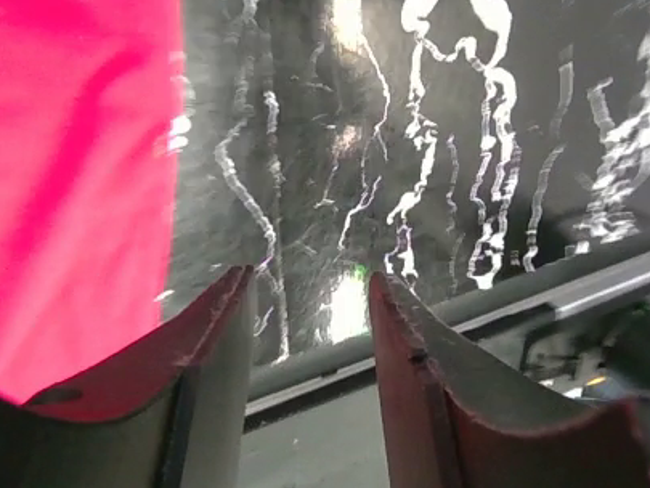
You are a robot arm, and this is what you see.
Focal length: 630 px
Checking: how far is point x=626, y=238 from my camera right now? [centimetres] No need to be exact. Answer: 45 cm
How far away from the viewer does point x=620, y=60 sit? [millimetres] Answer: 364 mm
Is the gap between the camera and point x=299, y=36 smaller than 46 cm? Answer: Yes
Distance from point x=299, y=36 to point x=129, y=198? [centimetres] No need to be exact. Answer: 10 cm
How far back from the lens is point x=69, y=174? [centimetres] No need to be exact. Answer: 24 cm
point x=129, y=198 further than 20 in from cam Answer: No
